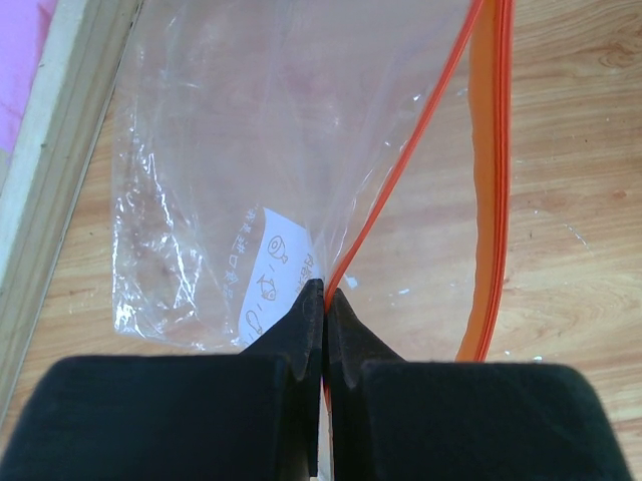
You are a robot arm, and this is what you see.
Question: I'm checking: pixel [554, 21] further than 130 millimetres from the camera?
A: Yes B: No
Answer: A

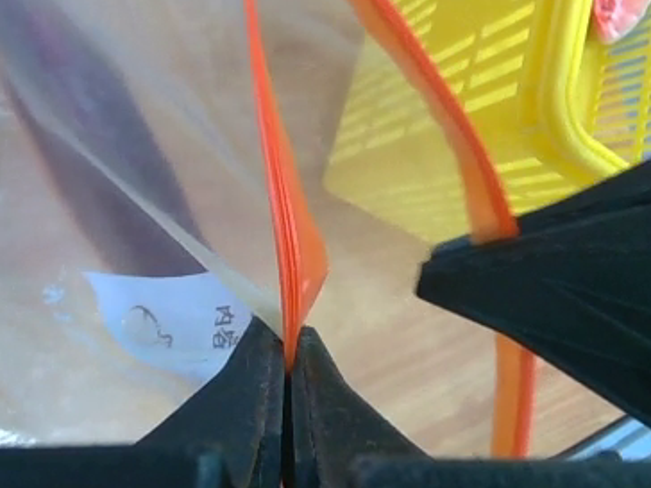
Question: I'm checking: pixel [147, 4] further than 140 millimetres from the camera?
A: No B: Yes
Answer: B

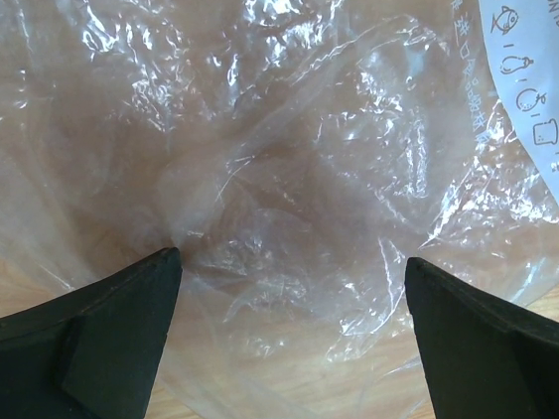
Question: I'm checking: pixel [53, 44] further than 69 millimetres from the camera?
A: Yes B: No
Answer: A

